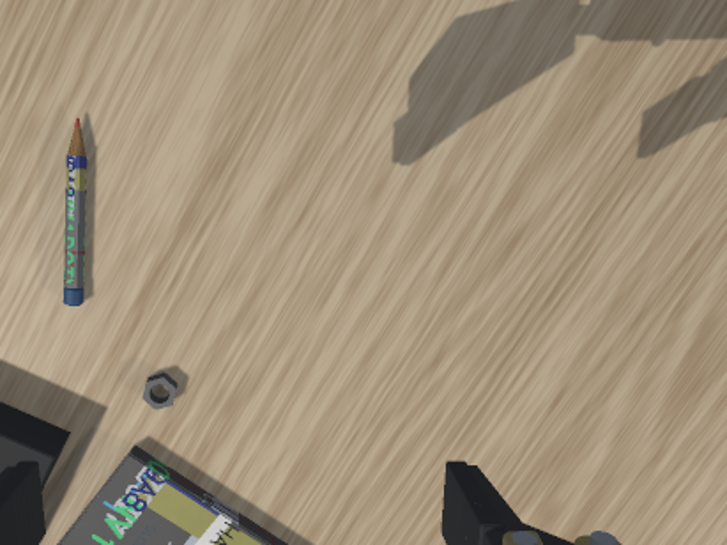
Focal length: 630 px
More than 20 in between the camera and the pencil at (x=75, y=220)?
=> no
For this image, determine the depth of the nut at (x=153, y=397). No need to be exact.
=> 12 in
Give the depth of pixel (x=216, y=289) relative to the camera. No need to be exact.
=> 12 in
